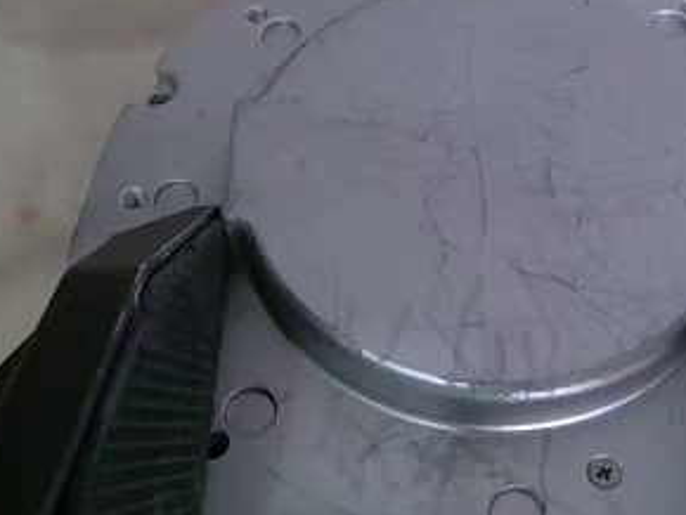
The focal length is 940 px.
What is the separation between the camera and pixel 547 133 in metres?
0.099

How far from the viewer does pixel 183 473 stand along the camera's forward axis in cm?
8.3

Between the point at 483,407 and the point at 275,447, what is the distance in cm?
2.0

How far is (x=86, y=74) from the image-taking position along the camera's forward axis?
0.534 feet

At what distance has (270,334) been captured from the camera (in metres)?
0.097

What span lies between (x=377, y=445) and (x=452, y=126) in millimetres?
34

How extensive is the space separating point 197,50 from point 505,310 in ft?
0.173

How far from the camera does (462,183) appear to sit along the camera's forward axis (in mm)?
96

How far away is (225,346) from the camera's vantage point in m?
0.097

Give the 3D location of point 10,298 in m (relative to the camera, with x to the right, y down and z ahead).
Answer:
(-0.049, 0.006, 0.142)

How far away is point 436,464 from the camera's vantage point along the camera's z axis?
0.088 metres

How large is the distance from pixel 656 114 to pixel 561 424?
0.035m

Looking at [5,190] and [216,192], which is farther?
[5,190]

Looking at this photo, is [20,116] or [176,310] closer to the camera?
[176,310]

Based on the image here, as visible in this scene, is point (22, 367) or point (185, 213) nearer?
point (22, 367)

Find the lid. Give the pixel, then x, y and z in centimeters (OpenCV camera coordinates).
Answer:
(490, 187), at (1.5, -0.7, 9.6)

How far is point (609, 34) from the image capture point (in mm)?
105

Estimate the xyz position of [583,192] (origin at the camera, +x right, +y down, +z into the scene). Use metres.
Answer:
(0.025, -0.007, 0.095)
